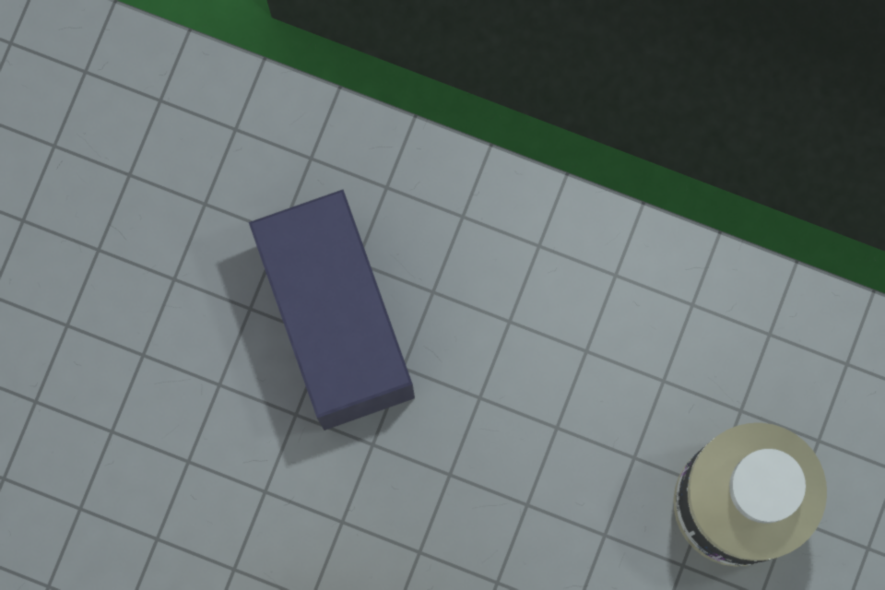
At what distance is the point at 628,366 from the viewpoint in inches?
46.24

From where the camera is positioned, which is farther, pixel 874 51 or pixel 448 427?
pixel 874 51

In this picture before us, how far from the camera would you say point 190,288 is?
1181 mm

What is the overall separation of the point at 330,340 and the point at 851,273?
43.13 inches

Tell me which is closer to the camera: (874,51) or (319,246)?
(319,246)

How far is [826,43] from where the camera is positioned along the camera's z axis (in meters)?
1.62

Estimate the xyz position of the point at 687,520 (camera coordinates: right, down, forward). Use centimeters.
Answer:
(10.8, 9.9, 111.8)

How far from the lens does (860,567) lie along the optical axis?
1161mm

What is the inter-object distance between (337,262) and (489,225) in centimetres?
9.7

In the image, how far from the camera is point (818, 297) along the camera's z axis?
1179mm

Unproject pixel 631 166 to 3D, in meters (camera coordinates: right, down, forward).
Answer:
(0.160, -0.109, 2.148)

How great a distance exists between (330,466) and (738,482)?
0.21m

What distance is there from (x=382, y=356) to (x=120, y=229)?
15.5cm

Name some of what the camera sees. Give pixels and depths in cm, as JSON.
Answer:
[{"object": "block", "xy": [332, 310], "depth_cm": 111.4}]

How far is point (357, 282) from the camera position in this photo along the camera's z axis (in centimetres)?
111.5

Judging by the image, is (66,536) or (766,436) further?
(66,536)

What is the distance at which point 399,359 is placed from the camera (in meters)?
1.11

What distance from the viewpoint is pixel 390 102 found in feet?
7.08
